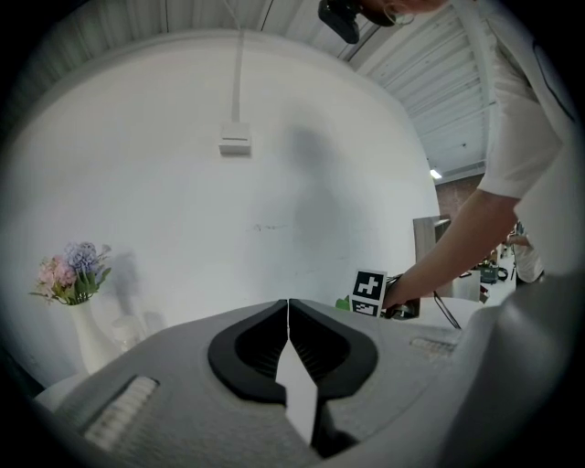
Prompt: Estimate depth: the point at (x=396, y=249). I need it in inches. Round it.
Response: 24 inches

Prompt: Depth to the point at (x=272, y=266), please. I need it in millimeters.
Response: 377 millimeters

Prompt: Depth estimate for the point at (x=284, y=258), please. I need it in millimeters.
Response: 391 millimeters

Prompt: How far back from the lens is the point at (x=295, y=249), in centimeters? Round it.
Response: 40 centimeters

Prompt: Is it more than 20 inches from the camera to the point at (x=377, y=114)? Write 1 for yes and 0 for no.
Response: 1

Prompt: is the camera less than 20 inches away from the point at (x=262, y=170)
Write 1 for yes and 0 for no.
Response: 1

